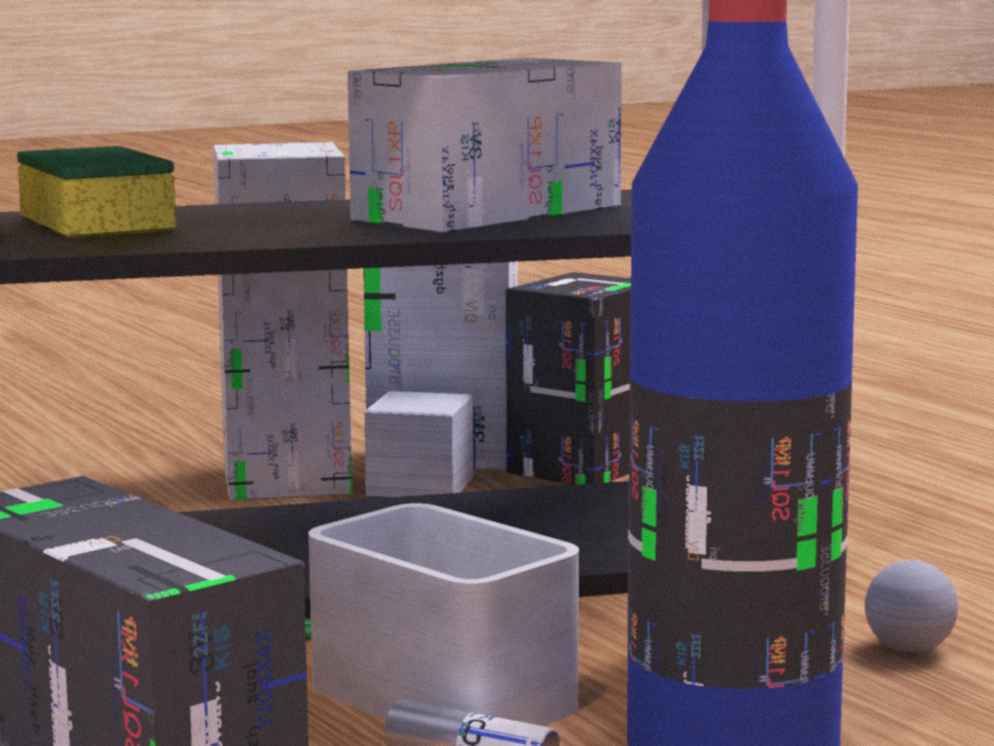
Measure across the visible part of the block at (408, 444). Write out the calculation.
Real size ≈ 6.8 cm
Edge pixels: (365, 444), (472, 444)
Apparent size = 472 − 365 = 107 px
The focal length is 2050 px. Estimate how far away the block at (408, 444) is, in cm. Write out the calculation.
Distance = focal length × real size ÷ apparent size = 2050 × 6.8 ÷ 107 = 130.3 cm
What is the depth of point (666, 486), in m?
0.796
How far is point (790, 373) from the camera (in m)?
0.775
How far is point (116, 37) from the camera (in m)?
3.372
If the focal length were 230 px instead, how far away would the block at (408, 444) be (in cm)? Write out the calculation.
Distance = focal length × real size ÷ apparent size = 230 × 6.8 ÷ 107 = 14.6 cm
